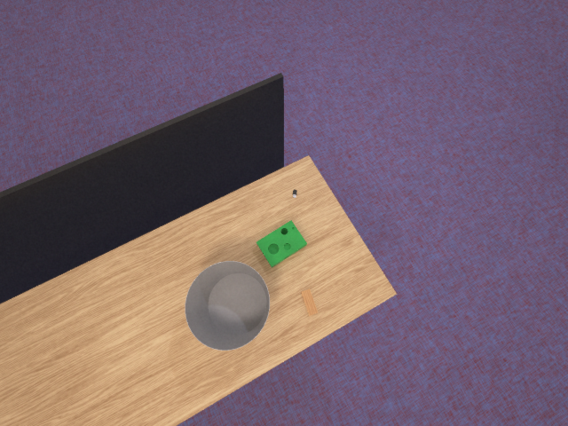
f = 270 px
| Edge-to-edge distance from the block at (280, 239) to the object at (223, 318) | 5.9 centimetres |
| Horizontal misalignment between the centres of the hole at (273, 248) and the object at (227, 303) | 21.8 centimetres |
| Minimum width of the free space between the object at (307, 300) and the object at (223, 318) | 11.8 centimetres |
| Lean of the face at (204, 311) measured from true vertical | 8° |
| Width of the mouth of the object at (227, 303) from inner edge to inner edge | 23.8 centimetres |
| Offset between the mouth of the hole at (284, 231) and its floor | 2.9 centimetres |
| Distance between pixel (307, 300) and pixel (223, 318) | 29.0 centimetres |
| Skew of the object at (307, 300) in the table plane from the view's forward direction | 18° |
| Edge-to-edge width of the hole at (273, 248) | 3.8 centimetres |
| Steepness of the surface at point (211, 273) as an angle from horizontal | 84° |
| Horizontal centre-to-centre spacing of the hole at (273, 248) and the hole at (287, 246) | 4.8 centimetres |
